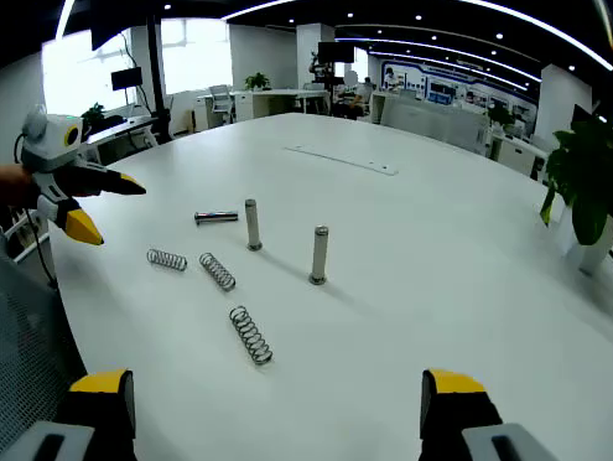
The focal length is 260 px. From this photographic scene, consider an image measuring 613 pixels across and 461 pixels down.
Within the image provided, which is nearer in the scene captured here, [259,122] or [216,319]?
[216,319]

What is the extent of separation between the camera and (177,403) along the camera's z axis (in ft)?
0.44

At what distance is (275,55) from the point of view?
4.86m

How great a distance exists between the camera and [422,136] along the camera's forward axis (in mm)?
963

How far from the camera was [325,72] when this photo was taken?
361.8cm

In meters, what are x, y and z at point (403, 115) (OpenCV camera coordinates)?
(0.423, -0.497, 1.002)

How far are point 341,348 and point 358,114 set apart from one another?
4.25 meters

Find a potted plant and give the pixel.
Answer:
[585,175]

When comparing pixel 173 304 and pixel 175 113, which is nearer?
pixel 173 304

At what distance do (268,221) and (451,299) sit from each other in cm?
24.2

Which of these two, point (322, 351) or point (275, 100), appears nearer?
point (322, 351)

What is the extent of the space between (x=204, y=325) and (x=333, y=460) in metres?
0.15

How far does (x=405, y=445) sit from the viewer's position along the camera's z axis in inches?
4.65

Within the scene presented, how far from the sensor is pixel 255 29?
4228mm

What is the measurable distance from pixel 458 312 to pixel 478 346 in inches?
1.65

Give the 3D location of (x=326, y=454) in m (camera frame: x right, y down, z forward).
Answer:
(0.017, 0.135, 0.116)

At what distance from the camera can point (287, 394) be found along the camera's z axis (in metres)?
0.15

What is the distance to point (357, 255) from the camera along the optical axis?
0.29m
